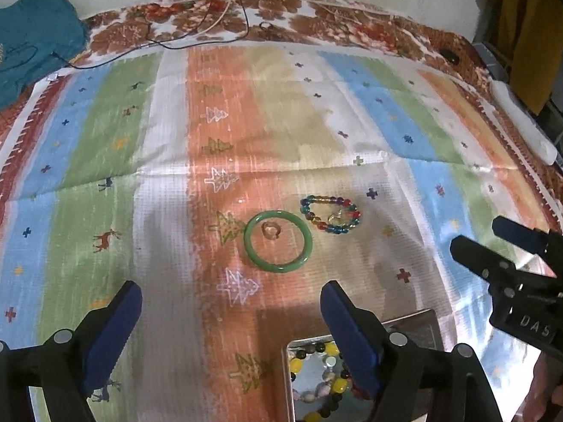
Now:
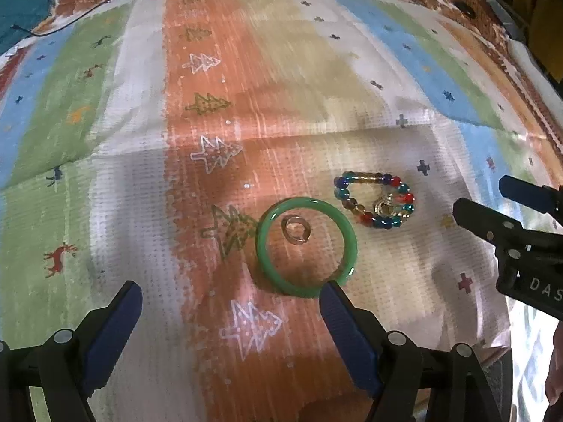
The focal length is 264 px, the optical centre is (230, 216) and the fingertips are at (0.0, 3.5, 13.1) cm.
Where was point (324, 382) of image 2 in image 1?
[288, 333]
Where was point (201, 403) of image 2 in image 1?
[200, 332]
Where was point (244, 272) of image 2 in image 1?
[235, 253]
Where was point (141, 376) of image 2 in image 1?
[160, 315]
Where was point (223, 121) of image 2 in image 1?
[227, 158]
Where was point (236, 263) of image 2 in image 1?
[230, 247]
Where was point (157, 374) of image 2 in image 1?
[172, 313]
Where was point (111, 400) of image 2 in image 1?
[134, 334]
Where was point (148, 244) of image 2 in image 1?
[173, 233]
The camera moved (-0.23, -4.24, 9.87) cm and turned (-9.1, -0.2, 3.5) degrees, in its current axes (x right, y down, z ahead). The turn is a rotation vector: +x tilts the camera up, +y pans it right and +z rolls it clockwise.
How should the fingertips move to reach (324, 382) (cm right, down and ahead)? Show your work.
In image 1: (288, 333)
Lens distortion: too large to triangulate
Estimated depth ≈ 14.2 cm
Right of the camera ≈ 6.2 cm
Down from the camera ≈ 11.0 cm
Offset = (right, down, depth) - fingertips = (6.2, 11.0, 14.2) - (0.0, 3.5, 13.1) = (6.2, 7.5, 1.1) cm
Between the fingers? no
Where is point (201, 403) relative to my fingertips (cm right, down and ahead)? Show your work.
In image 1: (200, 332)
Lens distortion: too large to triangulate
Estimated depth ≈ 13.3 cm
Right of the camera ≈ -1.8 cm
Down from the camera ≈ 11.6 cm
Offset = (right, down, depth) - fingertips = (-1.8, 11.6, 13.3) - (0.0, 3.5, 13.1) = (-1.8, 8.1, 0.2) cm
Between the fingers? no
